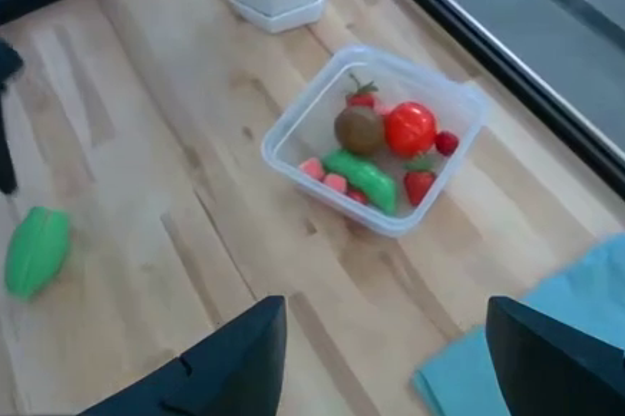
I need the approach-axis distance from the fingertips to the small red strawberry located at [361, 96]. Reply in plain English.
About 43.2 centimetres along the axis.
Which direction and how far sideways to align the fingertips with the small red strawberry located at [361, 96]? Reply in plain English.
Roughly 0.4 centimetres to the left.
how much distance between gripper fingers and the green pea pod located at [364, 175]
Reply in plain English.
Around 35.6 centimetres, I'd say.
